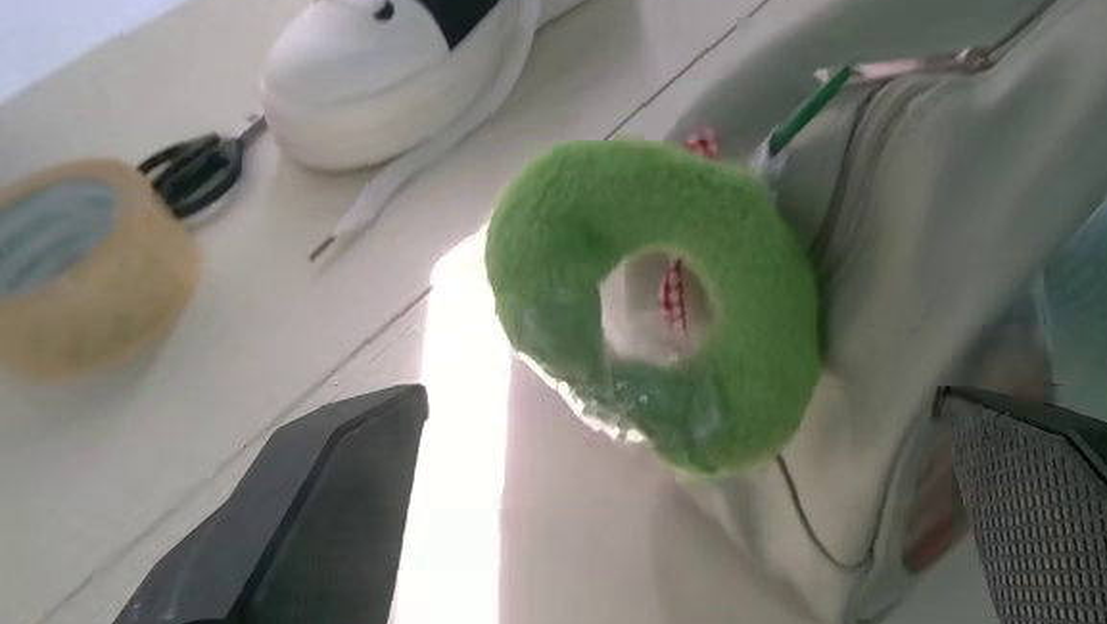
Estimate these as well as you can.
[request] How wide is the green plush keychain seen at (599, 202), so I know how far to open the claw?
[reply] 6.8 centimetres
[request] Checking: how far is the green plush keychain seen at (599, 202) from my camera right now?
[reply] 13.6 centimetres
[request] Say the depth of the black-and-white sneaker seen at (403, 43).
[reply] 36.8 centimetres
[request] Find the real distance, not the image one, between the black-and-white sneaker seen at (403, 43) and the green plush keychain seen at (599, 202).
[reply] 28.3 centimetres
